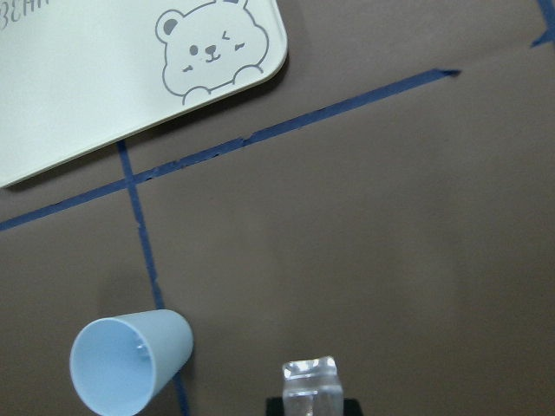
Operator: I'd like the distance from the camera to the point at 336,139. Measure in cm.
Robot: roughly 34.8 centimeters
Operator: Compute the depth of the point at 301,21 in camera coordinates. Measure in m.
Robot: roughly 0.360 meters
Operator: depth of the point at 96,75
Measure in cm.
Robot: roughly 41.6 centimeters
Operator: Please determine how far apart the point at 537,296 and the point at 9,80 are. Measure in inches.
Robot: roughly 22.1 inches
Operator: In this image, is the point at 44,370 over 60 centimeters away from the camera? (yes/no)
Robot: no
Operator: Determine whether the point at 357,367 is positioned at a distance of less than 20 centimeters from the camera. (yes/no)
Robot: no
